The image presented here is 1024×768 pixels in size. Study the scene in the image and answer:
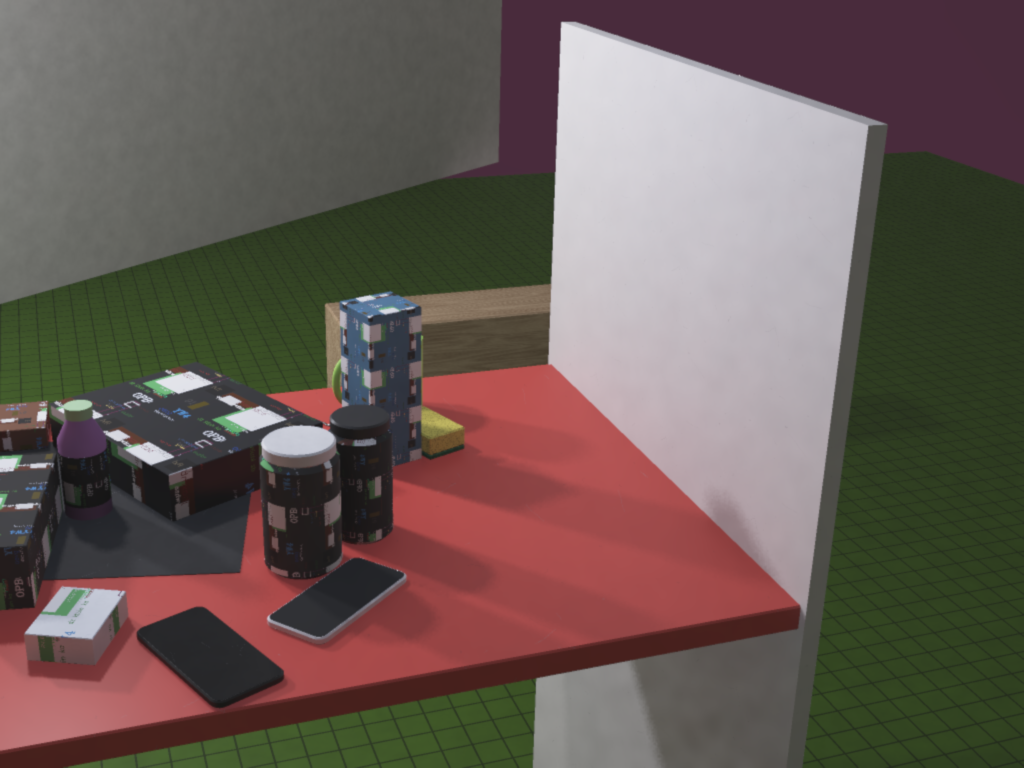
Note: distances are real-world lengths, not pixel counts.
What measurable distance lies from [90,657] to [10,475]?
29.3cm

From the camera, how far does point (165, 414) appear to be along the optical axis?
1.59 meters

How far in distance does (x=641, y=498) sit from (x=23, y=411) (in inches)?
30.93

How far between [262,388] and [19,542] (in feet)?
8.39

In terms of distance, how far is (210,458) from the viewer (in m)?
1.48

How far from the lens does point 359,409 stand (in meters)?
1.41

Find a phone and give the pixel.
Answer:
[210, 656]

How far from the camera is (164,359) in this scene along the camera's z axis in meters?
4.00

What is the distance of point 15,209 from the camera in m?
4.40

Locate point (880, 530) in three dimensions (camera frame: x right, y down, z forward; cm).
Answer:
(87.1, 34.6, 310.0)

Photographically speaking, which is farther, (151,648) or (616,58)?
(616,58)

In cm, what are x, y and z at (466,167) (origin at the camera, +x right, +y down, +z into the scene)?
(-22.3, -106.1, 642.9)

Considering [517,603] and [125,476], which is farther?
[125,476]

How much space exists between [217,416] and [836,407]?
2.454ft

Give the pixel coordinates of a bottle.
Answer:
(84,464)

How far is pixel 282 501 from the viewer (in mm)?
1316

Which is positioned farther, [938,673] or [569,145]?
[938,673]

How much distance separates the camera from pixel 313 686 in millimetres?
1184

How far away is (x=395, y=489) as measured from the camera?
61.02 inches
